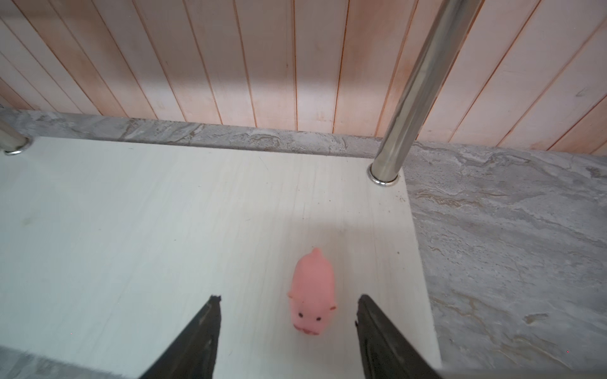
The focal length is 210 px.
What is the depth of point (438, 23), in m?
0.12
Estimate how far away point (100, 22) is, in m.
0.33
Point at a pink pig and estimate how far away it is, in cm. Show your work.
Position in the image: (313, 286)
Edge pixels: (288, 293), (334, 290)
Size in pixels = sqrt((334 - 288)^2 + (293 - 290)^2) = 46 px
Actual size: about 3.1 cm
Distance = focal length * actual size / size in pixels = 210 * 3.1 / 46 = 14.2 cm
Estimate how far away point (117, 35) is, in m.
0.34
